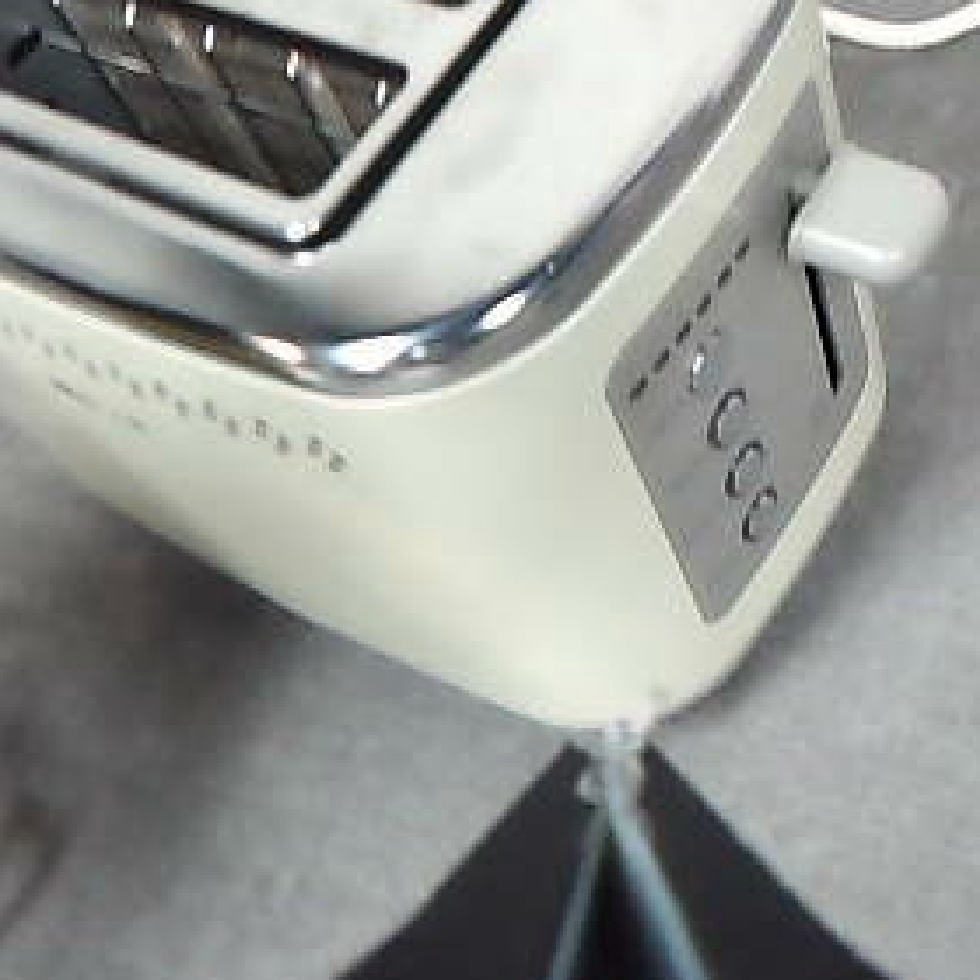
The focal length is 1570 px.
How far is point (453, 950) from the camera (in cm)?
9.2
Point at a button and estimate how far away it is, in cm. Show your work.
Pixel: (866, 215)
Edge pixels: (811, 199), (940, 243)
Span in the image = sqrt((940 - 811)**2 + (243 - 199)**2) = 136 px
Actual span ~ 2.8 cm
Depth = focal length * actual span / span in the image = 1570 * 2.8 / 136 = 32.3 cm
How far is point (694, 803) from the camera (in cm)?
11.5
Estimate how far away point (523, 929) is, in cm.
9.5
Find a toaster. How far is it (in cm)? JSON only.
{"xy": [365, 229], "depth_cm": 28.8}
